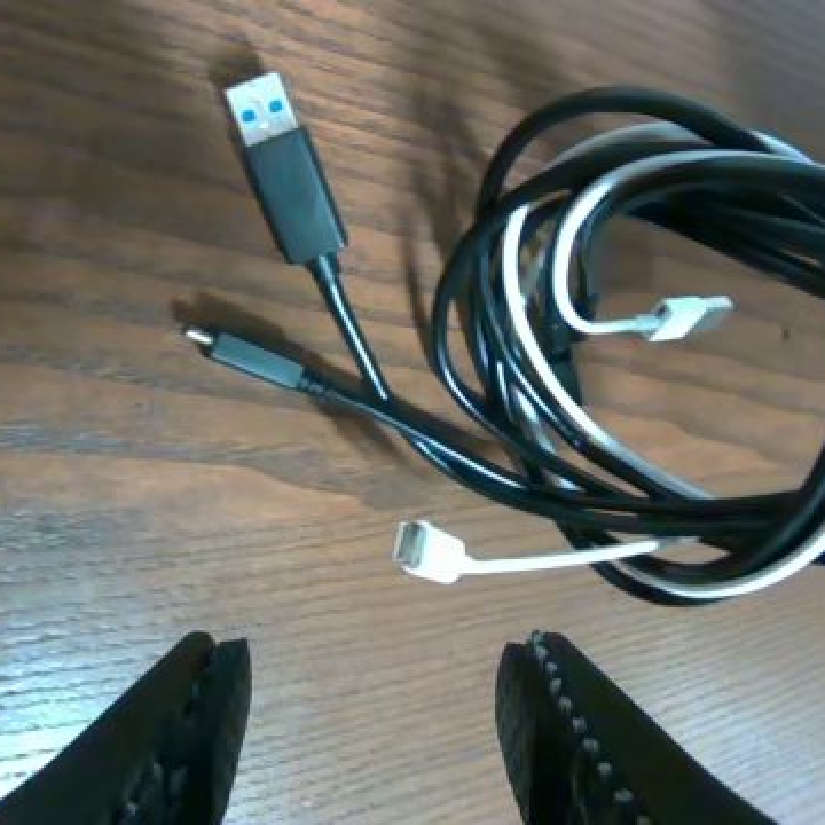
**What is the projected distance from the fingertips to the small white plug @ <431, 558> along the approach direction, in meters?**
0.05 m.

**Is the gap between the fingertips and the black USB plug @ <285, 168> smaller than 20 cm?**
Yes.

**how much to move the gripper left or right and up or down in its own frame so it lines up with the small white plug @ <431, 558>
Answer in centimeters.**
Right: 1 cm / down: 2 cm.

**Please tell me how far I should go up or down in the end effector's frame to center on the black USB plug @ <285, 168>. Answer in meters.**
Up: 0.05 m.

